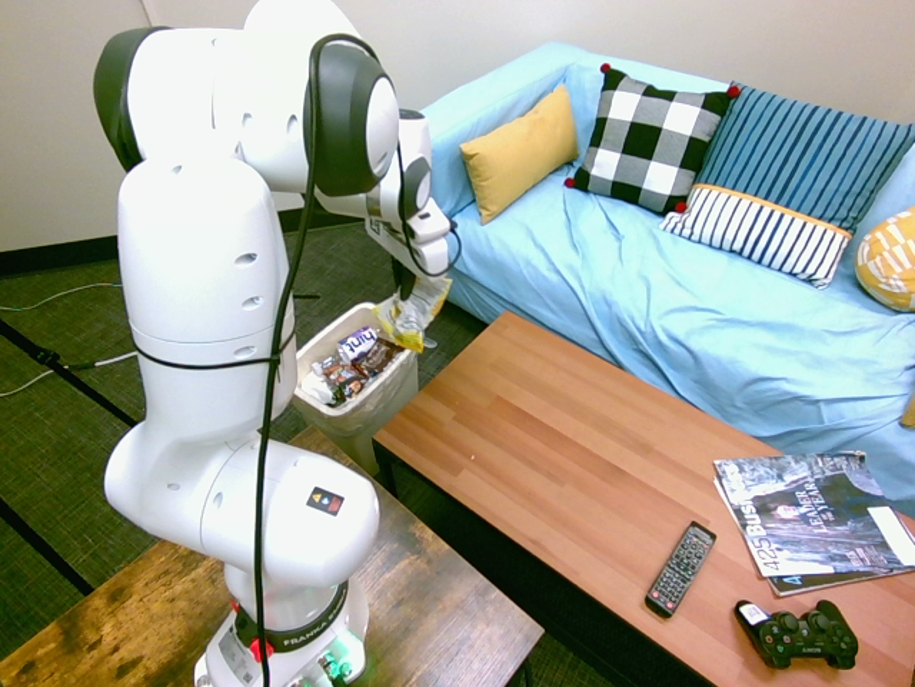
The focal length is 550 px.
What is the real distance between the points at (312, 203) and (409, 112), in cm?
20.0
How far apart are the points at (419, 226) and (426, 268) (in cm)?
6.9
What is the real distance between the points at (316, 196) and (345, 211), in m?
0.04
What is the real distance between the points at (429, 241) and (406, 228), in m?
0.04
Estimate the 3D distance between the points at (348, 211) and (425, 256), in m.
0.15
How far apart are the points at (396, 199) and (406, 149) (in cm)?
7.7
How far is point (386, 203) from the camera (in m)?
0.78
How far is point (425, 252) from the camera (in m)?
0.89
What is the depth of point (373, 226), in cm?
100.4
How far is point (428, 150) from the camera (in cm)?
84.4
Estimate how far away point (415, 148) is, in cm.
79.8
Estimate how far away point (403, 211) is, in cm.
78.1
